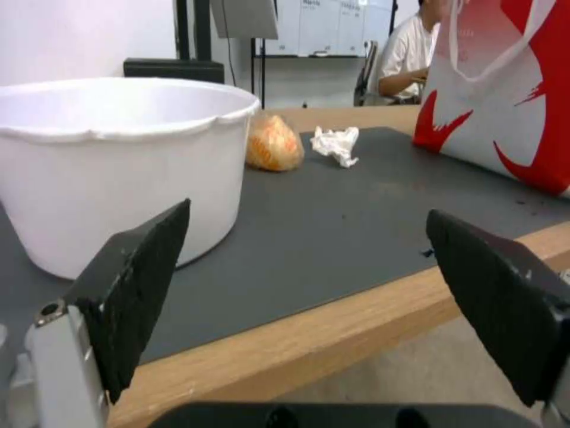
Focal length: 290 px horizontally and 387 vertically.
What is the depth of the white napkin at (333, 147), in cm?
47.9
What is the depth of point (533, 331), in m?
0.07
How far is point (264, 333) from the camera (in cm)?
19.0
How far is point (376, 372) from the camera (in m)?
1.16
